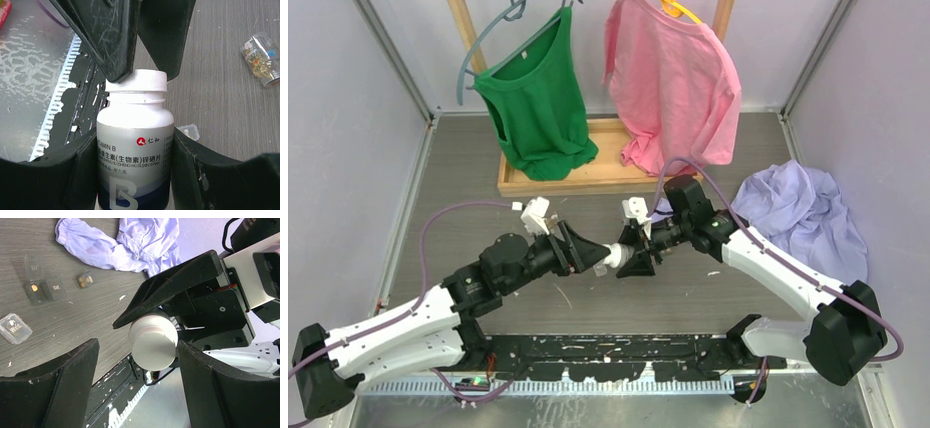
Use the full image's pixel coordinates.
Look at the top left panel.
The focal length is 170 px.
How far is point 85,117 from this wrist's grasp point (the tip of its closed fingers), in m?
0.228

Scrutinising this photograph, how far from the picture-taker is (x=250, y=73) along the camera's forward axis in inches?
13.29

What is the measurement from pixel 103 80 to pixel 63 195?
326mm

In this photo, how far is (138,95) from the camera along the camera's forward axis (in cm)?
9.4

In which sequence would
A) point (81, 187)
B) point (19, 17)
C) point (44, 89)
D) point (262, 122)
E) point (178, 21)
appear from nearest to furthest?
1. point (81, 187)
2. point (178, 21)
3. point (262, 122)
4. point (44, 89)
5. point (19, 17)

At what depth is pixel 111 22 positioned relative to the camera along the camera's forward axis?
0.263ft

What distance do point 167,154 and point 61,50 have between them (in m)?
0.416

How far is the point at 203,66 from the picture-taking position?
357mm

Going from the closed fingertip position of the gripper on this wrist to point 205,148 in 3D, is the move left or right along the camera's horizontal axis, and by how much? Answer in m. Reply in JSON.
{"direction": "right", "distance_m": 0.037}

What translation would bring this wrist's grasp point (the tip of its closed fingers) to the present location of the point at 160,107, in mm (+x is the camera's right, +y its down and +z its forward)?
(16, -17, -47)

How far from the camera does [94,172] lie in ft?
0.362

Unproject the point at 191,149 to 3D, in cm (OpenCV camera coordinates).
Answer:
(2.8, 2.2, 8.7)

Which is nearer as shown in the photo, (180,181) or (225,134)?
(180,181)

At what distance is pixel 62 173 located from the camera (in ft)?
0.216

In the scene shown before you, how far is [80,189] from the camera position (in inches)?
3.39

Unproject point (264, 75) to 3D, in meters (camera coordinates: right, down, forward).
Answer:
(0.226, -0.057, 0.303)

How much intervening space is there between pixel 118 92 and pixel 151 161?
1.67 inches

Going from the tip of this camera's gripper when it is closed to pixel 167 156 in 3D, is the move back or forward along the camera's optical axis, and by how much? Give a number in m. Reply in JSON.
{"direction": "back", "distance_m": 0.048}

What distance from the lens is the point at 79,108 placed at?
360 mm

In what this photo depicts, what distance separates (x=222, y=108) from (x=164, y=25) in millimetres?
235

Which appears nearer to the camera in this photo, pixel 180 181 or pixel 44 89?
pixel 180 181

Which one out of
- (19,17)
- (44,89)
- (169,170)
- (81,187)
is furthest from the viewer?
(19,17)

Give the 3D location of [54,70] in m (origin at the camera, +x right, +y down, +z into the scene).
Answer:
(-0.196, -0.087, 0.403)

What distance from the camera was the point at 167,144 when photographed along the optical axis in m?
0.100

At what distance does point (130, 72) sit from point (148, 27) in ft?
0.276

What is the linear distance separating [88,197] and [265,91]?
0.359 meters

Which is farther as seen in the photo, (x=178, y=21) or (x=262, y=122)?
(x=262, y=122)
